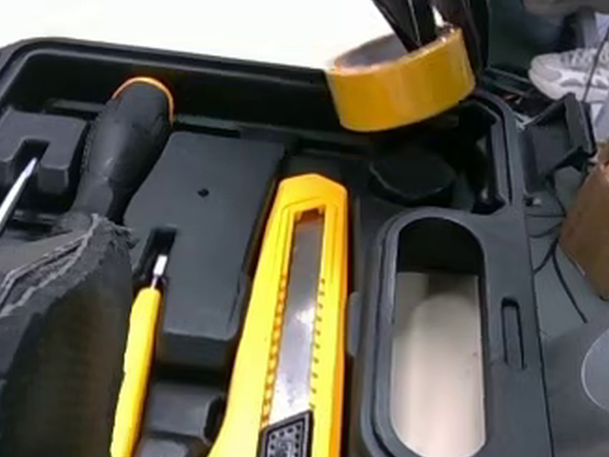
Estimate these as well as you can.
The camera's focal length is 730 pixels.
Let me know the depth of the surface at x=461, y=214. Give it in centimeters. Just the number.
22.7

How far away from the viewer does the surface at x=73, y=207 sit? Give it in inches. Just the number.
9.0

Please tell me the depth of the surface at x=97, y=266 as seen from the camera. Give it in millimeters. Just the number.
83

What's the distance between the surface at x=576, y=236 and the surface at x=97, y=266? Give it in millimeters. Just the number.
1225

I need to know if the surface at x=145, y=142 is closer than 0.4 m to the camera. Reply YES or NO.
YES

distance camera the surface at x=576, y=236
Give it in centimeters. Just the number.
121.0

